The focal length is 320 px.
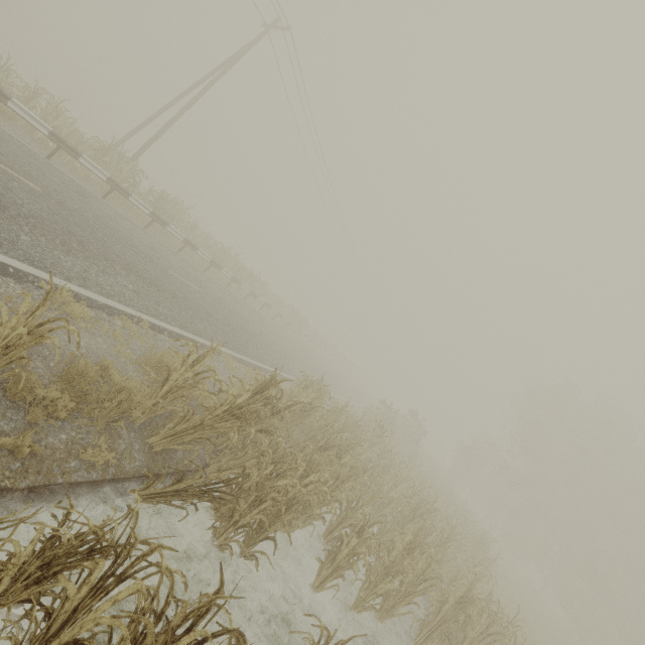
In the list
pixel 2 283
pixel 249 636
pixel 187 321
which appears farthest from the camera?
pixel 187 321

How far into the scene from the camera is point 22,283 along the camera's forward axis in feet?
16.5

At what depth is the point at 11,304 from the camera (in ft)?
15.0

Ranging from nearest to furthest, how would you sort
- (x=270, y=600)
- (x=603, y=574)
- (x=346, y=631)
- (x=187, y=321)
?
1. (x=270, y=600)
2. (x=346, y=631)
3. (x=187, y=321)
4. (x=603, y=574)

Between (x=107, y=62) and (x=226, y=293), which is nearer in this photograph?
(x=226, y=293)

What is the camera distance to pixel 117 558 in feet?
7.88

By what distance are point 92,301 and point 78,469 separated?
353cm

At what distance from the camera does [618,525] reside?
24.8m

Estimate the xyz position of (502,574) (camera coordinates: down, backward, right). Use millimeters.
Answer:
(17307, -22109, 12333)

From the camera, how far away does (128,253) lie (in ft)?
30.2

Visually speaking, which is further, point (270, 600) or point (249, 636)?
point (270, 600)

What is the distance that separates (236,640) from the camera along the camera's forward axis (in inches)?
99.0

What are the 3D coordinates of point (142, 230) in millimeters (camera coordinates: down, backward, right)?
(-3699, -12938, -7217)

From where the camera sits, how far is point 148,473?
401 cm

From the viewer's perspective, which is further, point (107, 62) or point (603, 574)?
point (107, 62)

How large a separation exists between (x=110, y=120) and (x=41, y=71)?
25.7m

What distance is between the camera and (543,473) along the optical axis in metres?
30.5
